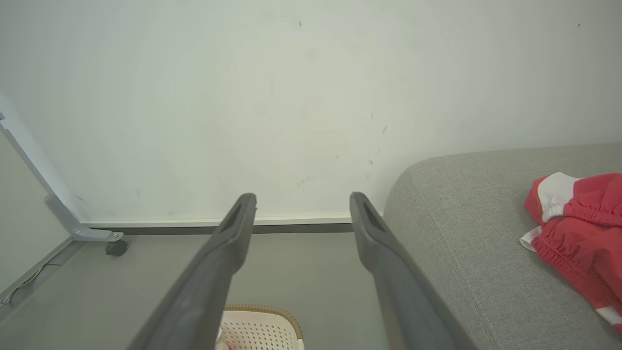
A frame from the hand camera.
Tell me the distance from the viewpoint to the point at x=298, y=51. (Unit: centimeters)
Around 50.3 centimeters.

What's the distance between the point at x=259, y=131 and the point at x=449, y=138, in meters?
Around 0.482 meters.

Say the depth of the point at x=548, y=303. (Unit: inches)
Around 8.0 inches.

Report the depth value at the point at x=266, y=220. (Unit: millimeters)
Around 768 millimeters.

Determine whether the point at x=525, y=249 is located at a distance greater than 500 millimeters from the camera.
No.

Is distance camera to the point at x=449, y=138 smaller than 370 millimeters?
No.

